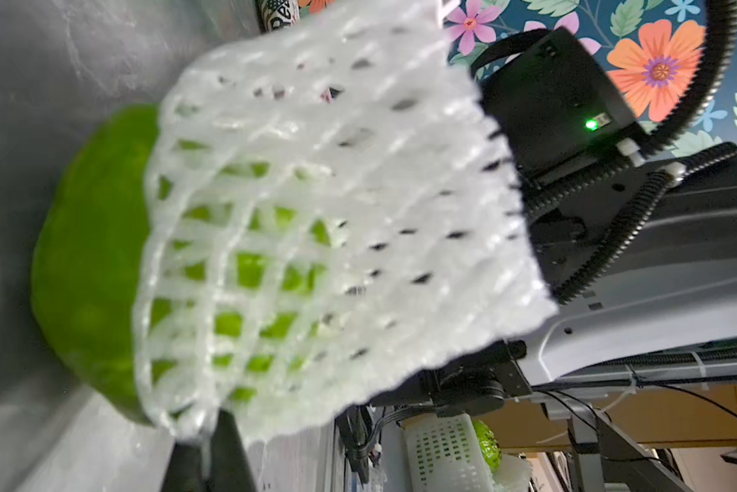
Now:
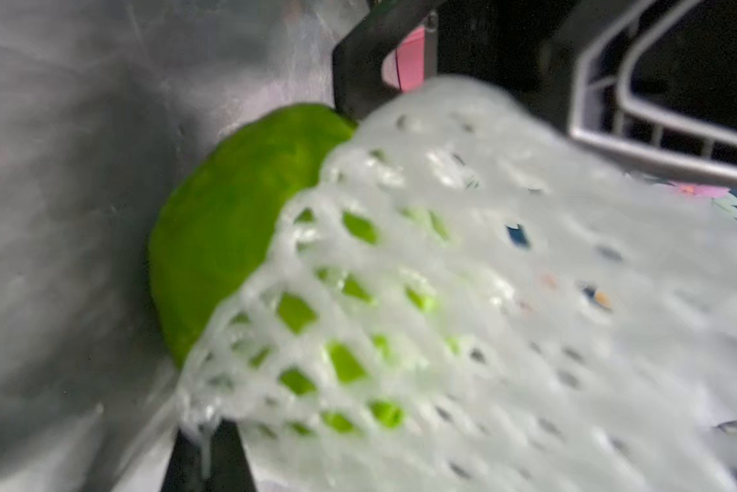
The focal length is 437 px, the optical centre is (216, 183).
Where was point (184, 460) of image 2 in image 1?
on the gripper
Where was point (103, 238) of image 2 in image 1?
[2, 120]
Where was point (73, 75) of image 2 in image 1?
out of view
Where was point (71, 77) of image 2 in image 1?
out of view
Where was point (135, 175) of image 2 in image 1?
[35, 79]
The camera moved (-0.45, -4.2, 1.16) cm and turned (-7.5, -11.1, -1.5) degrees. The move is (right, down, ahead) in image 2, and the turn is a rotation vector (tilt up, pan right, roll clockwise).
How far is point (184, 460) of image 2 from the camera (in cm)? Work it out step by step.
Same point in image 1: it moves with the camera, so can't triangulate
Depth by eye ≈ 7.7 cm
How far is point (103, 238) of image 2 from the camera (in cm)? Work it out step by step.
Same point in image 1: (2, 120)
Lens distortion: small
Corrected for the turn = (2, 120) rotated by (7.5, 11.1, 1.5) degrees = (97, 62)
Parallax in y = 62 − 238 = -176 px
Pixels from centre = 62 − 183 = -121 px
Depth = (focal length × move down − pixels from centre × move ahead) ÷ parallax = (437 × (-4.2) − (-121) × 1.16) ÷ (-176) = (-1835.4 − (-140.36)) ÷ (-176) = -1695.04 ÷ (-176) = 9.6 cm
